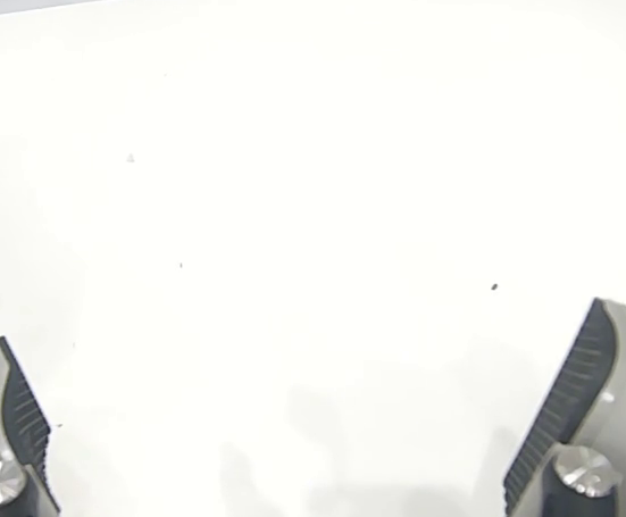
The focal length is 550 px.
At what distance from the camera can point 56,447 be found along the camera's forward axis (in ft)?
0.89

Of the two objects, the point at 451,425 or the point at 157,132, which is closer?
the point at 451,425

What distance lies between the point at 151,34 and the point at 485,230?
1.061ft

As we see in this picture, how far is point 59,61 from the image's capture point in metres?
0.47

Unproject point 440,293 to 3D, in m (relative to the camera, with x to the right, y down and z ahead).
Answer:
(0.065, 0.018, 0.274)

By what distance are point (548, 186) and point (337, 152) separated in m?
0.12

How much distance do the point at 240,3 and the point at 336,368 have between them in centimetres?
32.0

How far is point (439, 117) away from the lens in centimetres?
33.5

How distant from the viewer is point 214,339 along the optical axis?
0.942 ft

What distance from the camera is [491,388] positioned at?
0.24m

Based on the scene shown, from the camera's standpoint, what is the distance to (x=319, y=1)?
1.382 ft

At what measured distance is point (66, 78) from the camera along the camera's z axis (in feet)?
1.48

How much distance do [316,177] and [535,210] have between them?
0.394ft

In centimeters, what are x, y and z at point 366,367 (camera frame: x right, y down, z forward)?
(2.8, 5.3, 26.1)

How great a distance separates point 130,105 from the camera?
1.353 ft

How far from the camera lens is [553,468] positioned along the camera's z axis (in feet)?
0.27

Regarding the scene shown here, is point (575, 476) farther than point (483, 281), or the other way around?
point (483, 281)

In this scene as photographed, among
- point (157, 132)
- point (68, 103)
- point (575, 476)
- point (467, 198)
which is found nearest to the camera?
point (575, 476)

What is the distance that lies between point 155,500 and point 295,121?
243mm

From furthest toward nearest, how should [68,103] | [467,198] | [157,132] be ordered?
[68,103] → [157,132] → [467,198]

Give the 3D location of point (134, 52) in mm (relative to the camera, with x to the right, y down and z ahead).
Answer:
(-141, -167, 447)

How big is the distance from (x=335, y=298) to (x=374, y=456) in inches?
3.26

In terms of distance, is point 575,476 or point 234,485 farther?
point 234,485
